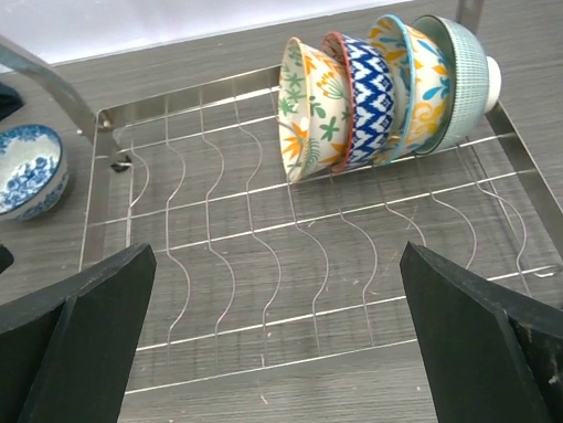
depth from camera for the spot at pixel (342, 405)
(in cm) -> The camera is 33.0 cm from the spot at pixel (342, 405).
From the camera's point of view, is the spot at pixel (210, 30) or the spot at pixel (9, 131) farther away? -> Farther: the spot at pixel (210, 30)
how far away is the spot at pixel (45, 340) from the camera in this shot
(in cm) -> Around 8.5 cm.
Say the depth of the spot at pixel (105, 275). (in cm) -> 11.3 cm from the camera.
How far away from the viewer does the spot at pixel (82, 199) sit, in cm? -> Depth: 48.4 cm.
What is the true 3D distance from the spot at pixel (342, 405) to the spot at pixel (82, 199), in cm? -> It comes to 35.0 cm.
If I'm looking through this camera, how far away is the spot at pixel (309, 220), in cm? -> 41.6 cm, roughly.
